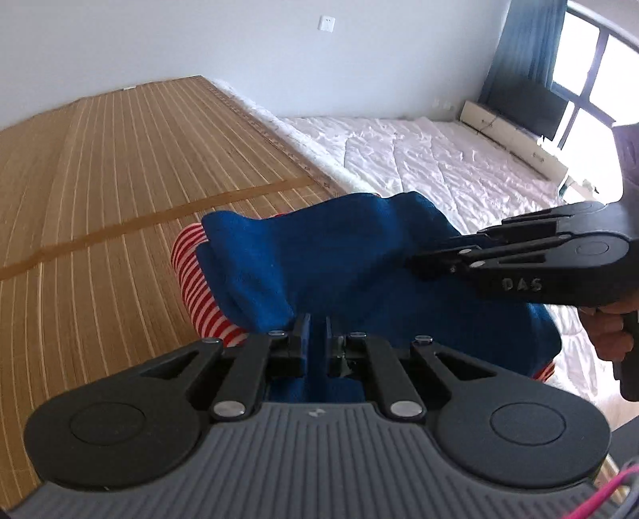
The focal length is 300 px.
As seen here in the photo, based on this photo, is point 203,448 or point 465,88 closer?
point 203,448

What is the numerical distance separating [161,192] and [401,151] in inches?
52.76

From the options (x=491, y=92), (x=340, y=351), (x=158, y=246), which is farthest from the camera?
(x=491, y=92)

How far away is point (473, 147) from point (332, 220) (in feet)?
6.904

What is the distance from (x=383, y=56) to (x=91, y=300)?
184.1 centimetres

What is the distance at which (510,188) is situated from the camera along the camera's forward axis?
4.945 feet

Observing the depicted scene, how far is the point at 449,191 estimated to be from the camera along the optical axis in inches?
50.65

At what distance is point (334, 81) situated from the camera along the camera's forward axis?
1451 millimetres

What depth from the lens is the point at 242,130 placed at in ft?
2.070

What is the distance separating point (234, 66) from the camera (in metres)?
1.100

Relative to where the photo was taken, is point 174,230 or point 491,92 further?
point 491,92

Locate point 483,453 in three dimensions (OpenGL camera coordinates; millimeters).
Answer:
(32, -40, -41)

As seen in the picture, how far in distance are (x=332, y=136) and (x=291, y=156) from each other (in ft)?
2.984

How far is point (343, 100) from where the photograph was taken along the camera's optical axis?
1573 mm

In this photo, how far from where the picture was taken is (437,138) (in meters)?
1.787

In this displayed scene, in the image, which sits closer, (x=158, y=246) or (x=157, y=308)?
(x=157, y=308)

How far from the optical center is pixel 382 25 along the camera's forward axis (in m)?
1.327

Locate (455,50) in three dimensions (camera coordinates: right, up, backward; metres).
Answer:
(1.043, 1.534, -1.743)

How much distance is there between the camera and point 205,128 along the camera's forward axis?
618mm

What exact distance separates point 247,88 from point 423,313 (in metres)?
1.361

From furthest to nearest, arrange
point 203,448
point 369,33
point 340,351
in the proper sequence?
point 369,33 → point 340,351 → point 203,448

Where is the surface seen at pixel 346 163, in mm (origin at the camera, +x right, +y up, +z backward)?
(115, 368, -1235)

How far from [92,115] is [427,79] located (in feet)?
6.705
